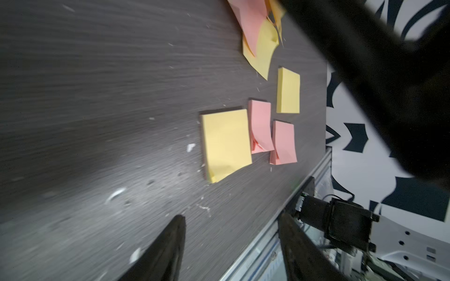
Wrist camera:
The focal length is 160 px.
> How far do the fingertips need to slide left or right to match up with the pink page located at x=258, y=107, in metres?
Roughly 0.05 m to the right.
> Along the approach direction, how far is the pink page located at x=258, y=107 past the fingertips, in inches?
7 in or so.
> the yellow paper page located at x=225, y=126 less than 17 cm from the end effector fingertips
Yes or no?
Yes.
